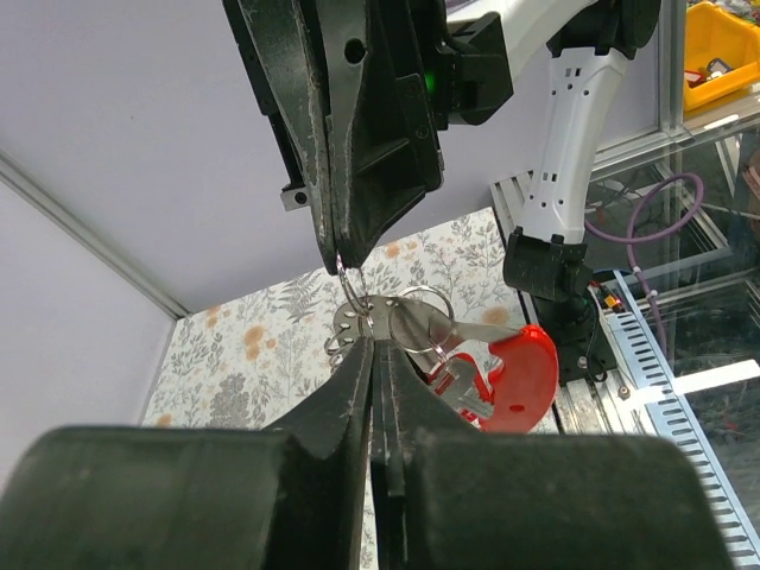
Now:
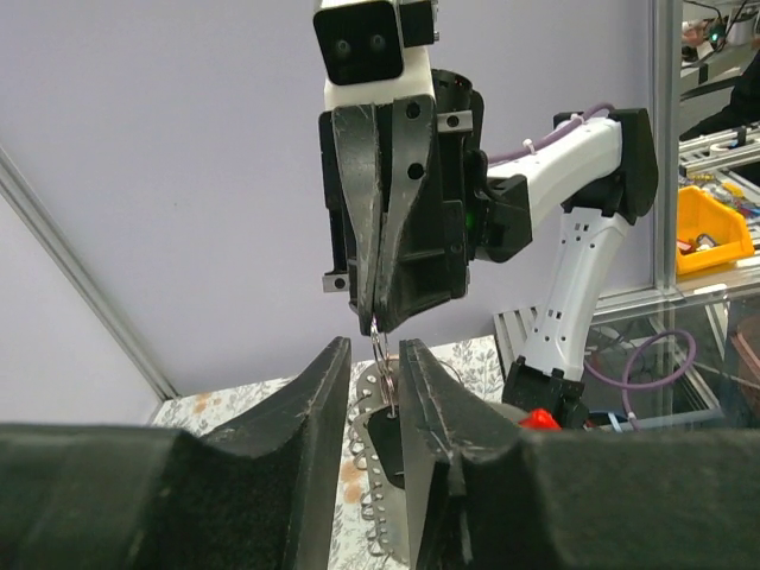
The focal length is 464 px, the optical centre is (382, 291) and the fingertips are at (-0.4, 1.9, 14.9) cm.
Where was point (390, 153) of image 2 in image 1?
[318, 31]
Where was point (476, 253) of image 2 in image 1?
[450, 119]
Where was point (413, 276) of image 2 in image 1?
[378, 180]
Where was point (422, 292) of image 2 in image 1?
[392, 193]
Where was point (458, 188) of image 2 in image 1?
[412, 56]
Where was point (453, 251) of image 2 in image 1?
[419, 137]
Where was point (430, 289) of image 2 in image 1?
[401, 186]
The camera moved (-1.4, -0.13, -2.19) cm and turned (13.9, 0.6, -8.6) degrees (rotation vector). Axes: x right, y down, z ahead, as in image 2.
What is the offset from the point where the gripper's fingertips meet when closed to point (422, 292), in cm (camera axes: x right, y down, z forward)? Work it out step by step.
Match in image 1: (392, 193)
Lens distortion: small
Without the rotation = (392, 193) rotated by (-13.9, -0.6, 8.6) degrees = (393, 309)
Parallax in x = 393 − 422 = -29 px
Pixels from centre = 393 − 382 = 11 px
Depth = (focal length × move right − pixels from centre × move ahead) / parallax = (464 × (-1.4) − 11 × (-2.19)) / (-29) = (-649.6 − (-24.09)) / (-29) = -625.51 / (-29) = 21.6 cm
Right of the camera = (x − centre x) × depth / focal length = (422 − 382) × 21.6 / 464 = 1.9 cm
Down from the camera = (y − centre y) × depth / focal length = (292 − 291) × 21.6 / 464 = 0.0 cm
Offset = (right, down, depth) − fingertips = (1.9, 0.0, 21.6) − (-0.4, 1.9, 14.9) = (2.3, -1.9, 6.7) cm
Between the fingers? no
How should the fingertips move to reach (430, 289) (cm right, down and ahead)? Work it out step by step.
Match in image 1: (401, 186)
Lens distortion: small
Without the rotation = (401, 186) rotated by (-13.9, -0.6, 8.6) degrees = (403, 303)
Parallax in x = 403 − 430 = -27 px
Pixels from centre = 403 − 382 = 21 px
Depth = (focal length × move right − pixels from centre × move ahead) / parallax = (464 × (-1.4) − 21 × (-2.19)) / (-27) = (-649.6 − (-45.99)) / (-27) = -603.61 / (-27) = 22.4 cm
Right of the camera = (x − centre x) × depth / focal length = (430 − 382) × 22.4 / 464 = 2.3 cm
Down from the camera = (y − centre y) × depth / focal length = (289 − 291) × 22.4 / 464 = -0.1 cm
Offset = (right, down, depth) − fingertips = (2.3, -0.1, 22.4) − (-0.4, 1.9, 14.9) = (2.7, -2.0, 7.5) cm
Between the fingers? no
